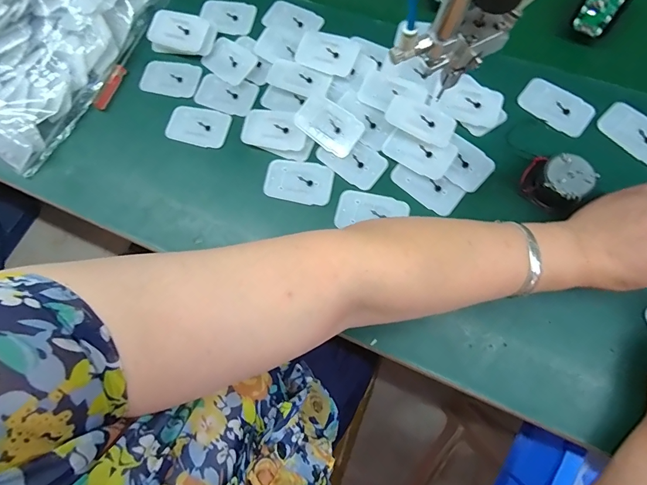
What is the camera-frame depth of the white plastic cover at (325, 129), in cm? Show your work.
Edges: (301, 105), (356, 143)
Physical size across the line of sight ≈ 7.1 cm
Size in pixels = √((356 − 301)² + (143 − 105)²) = 67 px
Focal length ≈ 380 px
Depth = focal length × physical size ÷ size in pixels = 380 × 7.1 ÷ 67 = 40.3 cm
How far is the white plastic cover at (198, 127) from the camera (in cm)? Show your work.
Edges: (169, 118), (227, 134)
Physical size across the line of sight ≈ 6.8 cm
Size in pixels = √((227 − 169)² + (134 − 118)²) = 60 px
Depth = focal length × physical size ÷ size in pixels = 380 × 6.8 ÷ 60 = 43.1 cm
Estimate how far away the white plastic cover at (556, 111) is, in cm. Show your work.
Edges: (525, 86), (587, 126)
Physical size across the line of sight ≈ 7.8 cm
Size in pixels = √((587 − 525)² + (126 − 86)²) = 74 px
Depth = focal length × physical size ÷ size in pixels = 380 × 7.8 ÷ 74 = 40.1 cm
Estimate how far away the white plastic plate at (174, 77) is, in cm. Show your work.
Edges: (142, 74), (198, 83)
Physical size across the line of sight ≈ 6.8 cm
Size in pixels = √((198 − 142)² + (83 − 74)²) = 57 px
Depth = focal length × physical size ÷ size in pixels = 380 × 6.8 ÷ 57 = 45.3 cm
